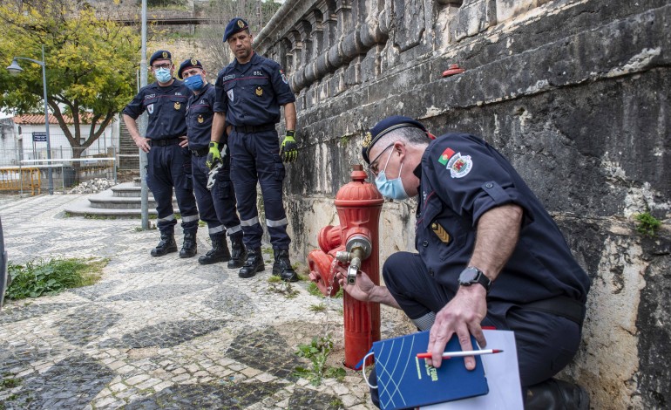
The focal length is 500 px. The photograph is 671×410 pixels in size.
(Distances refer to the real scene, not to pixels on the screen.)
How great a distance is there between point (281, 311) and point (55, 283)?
2287 millimetres

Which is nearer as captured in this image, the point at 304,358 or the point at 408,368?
the point at 408,368

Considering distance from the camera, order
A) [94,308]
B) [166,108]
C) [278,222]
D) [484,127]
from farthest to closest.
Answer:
[166,108] → [278,222] → [94,308] → [484,127]

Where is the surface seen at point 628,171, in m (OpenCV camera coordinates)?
(0.99, -0.11, 1.69)

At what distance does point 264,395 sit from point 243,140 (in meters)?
2.75

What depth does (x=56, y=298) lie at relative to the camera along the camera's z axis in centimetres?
425

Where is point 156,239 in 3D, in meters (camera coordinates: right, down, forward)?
(-2.63, 0.50, 7.35)

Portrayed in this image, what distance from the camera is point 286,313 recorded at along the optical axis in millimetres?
3635

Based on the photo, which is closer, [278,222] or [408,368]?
[408,368]

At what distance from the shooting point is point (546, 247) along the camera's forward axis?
1641 millimetres

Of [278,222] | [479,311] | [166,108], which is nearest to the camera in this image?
[479,311]

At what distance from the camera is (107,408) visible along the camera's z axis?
2.31m

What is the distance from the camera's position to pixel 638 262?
66.2 inches

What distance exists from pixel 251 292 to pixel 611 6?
3.30 m

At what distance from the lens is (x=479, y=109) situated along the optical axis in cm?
236

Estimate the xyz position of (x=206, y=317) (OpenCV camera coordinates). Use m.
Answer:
(-0.93, 0.81, 3.60)

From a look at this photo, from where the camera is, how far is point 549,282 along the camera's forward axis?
5.29 ft

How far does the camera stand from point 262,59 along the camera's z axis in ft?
15.3

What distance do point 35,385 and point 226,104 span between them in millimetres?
3054

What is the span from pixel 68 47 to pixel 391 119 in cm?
2511

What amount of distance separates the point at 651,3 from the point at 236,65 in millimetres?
3694

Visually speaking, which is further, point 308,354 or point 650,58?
point 308,354

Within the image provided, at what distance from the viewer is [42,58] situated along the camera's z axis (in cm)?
2281
